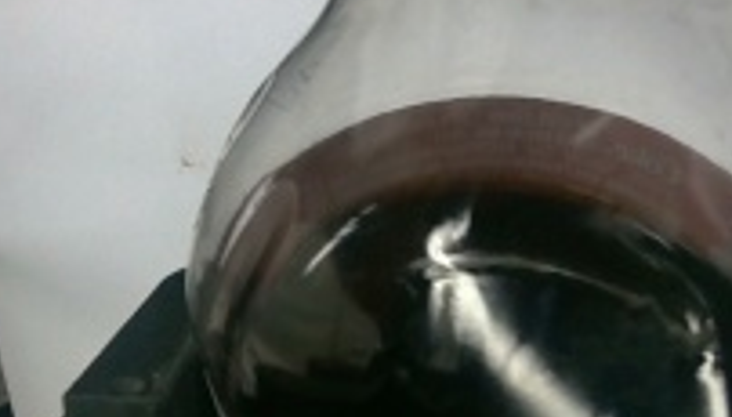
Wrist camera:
What is the depth value of the cola bottle near (505, 371)?

6.4cm

Of the point at (92, 63) and the point at (179, 360), is the latter farther from the camera? Yes or no?

No

camera to the point at (425, 389) distance pls

6.5cm

